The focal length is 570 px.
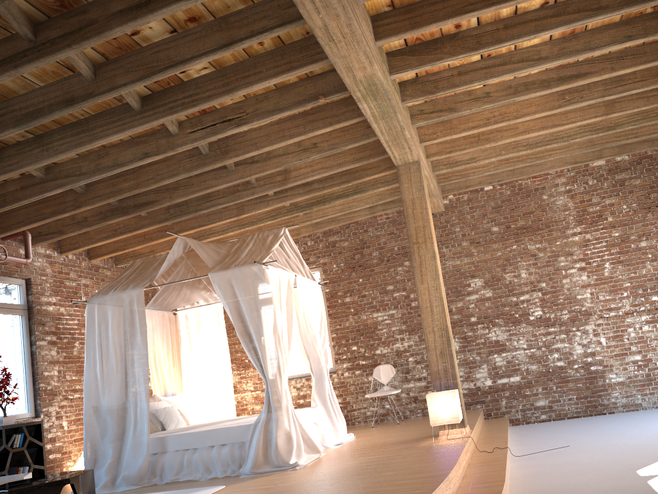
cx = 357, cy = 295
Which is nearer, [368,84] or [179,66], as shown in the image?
[179,66]

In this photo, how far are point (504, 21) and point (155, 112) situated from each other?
3.13 m

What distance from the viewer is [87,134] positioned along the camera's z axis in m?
5.17

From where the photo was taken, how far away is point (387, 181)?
26.4 ft

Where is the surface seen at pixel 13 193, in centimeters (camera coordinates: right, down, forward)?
(-368, -110, 606)

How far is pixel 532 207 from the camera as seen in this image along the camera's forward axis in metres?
8.71

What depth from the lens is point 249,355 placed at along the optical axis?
5.92m

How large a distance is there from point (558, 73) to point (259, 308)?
392 cm

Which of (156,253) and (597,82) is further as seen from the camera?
(156,253)

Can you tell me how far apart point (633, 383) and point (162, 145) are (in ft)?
22.9

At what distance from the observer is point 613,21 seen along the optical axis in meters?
5.17

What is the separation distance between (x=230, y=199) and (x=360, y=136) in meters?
2.03

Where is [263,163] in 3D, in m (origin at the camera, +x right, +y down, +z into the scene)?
(-1.11, -1.55, 6.63)

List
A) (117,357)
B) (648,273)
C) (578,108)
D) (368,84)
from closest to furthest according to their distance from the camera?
1. (368,84)
2. (117,357)
3. (578,108)
4. (648,273)

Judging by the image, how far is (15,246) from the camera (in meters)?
7.27

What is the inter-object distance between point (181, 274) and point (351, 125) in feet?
9.74

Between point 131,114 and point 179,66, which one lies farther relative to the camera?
point 131,114

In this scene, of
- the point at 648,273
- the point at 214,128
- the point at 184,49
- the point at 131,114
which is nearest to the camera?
the point at 184,49

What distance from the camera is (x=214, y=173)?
6.79 meters

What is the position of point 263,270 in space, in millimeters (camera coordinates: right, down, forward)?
(-983, -267, 5913)

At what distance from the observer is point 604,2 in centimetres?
465

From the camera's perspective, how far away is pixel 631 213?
8335 millimetres

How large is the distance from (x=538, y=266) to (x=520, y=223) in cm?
73
